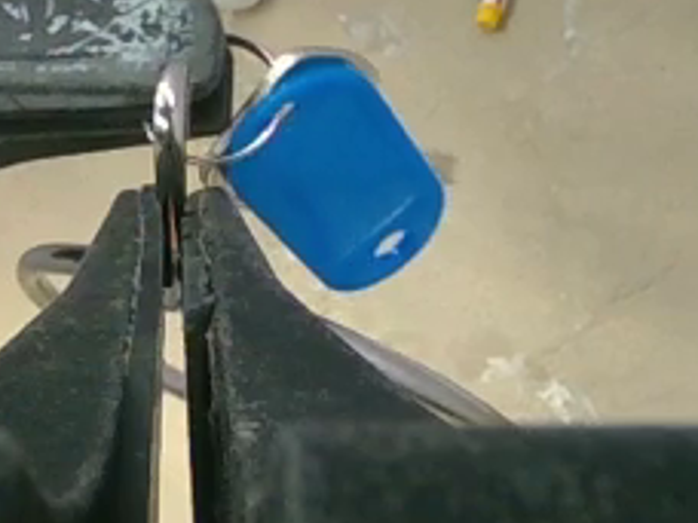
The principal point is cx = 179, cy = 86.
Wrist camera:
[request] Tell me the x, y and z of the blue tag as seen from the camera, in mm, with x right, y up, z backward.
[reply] 21, -12, -160
